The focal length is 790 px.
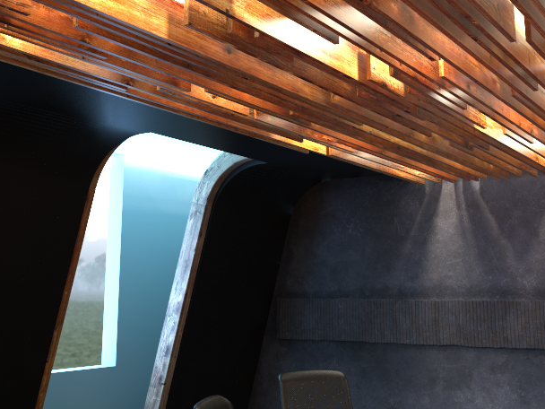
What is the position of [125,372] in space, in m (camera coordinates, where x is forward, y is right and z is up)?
(8.51, -1.56, -1.75)

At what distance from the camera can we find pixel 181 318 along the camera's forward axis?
794cm

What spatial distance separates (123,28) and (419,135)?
10.1ft

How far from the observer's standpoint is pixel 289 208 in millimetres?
9170

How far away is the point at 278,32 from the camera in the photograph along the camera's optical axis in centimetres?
348

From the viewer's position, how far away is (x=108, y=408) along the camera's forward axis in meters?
8.29

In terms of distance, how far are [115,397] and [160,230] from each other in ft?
6.13

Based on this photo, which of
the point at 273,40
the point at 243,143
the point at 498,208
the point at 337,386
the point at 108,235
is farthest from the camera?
the point at 108,235

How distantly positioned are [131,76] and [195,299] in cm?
425

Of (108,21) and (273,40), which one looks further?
(273,40)

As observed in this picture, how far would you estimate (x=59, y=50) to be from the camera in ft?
12.0

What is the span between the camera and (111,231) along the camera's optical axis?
8616 millimetres

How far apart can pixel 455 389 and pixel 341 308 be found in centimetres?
145

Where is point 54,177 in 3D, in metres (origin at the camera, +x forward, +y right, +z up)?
(6.12, -1.70, 0.21)

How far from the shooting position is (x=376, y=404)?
28.0 feet

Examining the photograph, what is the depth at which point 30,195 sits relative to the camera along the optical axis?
597 cm

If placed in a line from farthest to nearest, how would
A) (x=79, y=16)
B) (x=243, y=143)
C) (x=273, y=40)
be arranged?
(x=243, y=143) > (x=273, y=40) > (x=79, y=16)

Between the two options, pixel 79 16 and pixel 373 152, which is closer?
pixel 79 16

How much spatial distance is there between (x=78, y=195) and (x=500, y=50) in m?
3.79

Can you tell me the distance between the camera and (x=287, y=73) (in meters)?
4.38

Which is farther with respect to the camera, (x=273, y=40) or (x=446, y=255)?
(x=446, y=255)

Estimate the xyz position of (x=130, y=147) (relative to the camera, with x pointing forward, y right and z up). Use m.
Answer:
(8.73, -1.59, 0.63)

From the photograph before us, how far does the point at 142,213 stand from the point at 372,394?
3.14 m
